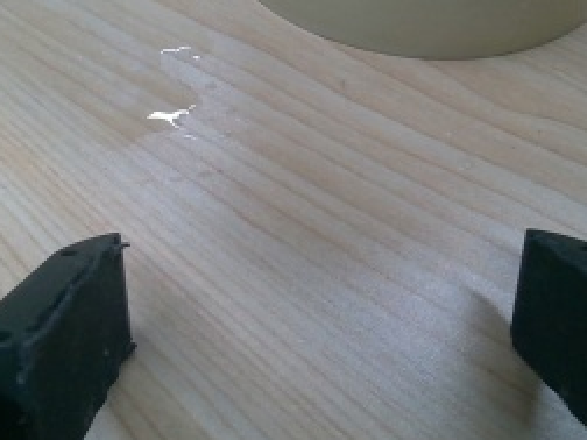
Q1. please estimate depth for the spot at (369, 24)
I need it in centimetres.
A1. 13.6 centimetres.

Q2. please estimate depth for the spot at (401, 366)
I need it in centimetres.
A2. 10.0 centimetres.

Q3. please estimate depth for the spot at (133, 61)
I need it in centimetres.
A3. 13.9 centimetres.

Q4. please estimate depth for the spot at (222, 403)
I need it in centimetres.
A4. 9.5 centimetres.

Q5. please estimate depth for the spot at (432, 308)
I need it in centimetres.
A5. 10.6 centimetres.

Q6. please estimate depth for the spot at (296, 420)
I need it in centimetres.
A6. 9.4 centimetres.

